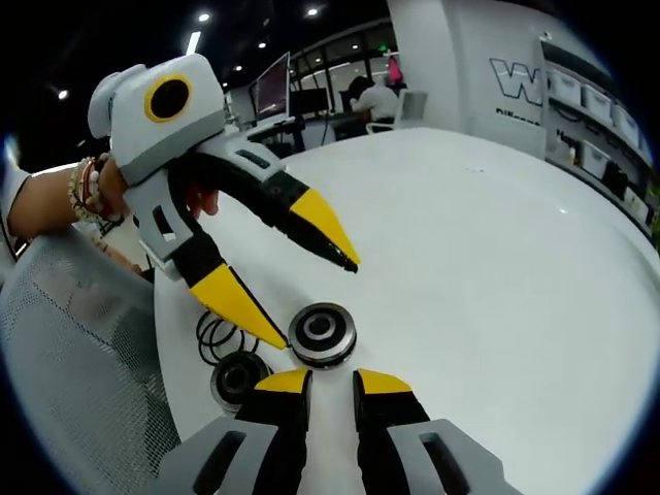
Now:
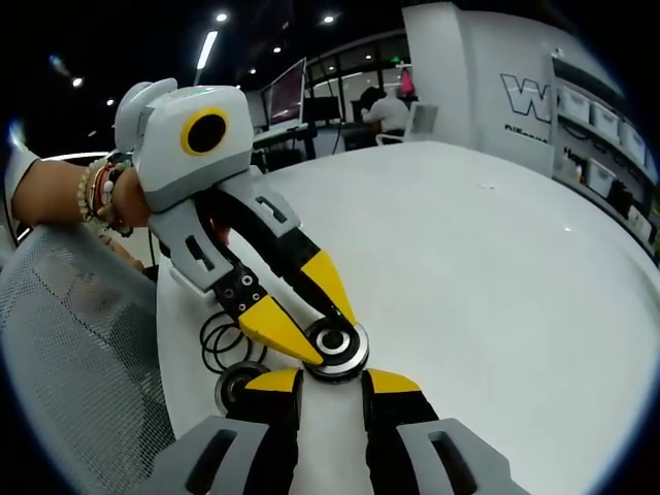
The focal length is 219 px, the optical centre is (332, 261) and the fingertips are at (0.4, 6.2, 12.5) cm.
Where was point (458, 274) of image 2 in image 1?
[448, 259]
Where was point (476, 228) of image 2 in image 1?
[467, 211]
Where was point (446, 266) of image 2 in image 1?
[435, 251]
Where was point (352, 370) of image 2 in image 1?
[337, 356]
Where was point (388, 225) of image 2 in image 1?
[377, 211]
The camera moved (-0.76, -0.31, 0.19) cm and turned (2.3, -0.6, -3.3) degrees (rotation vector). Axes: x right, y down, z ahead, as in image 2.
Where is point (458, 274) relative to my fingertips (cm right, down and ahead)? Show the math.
Match in image 1: (448, 259)
Lens distortion: too large to triangulate
Estimated depth ≈ 18.1 cm
Right of the camera ≈ 11.8 cm
Down from the camera ≈ 1.2 cm
From the fingertips = (right, down, depth) − fingertips = (11.8, 1.2, 18.1) − (0.4, 6.2, 12.5) = (11.4, -5.0, 5.6) cm
Between the fingers? no
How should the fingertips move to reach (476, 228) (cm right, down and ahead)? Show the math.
Match in image 1: (467, 211)
Lens distortion: too large to triangulate
Estimated depth ≈ 23.9 cm
Right of the camera ≈ 18.8 cm
Down from the camera ≈ -4.4 cm
From the fingertips = (right, down, depth) − fingertips = (18.8, -4.4, 23.9) − (0.4, 6.2, 12.5) = (18.4, -10.6, 11.4) cm
Between the fingers? no
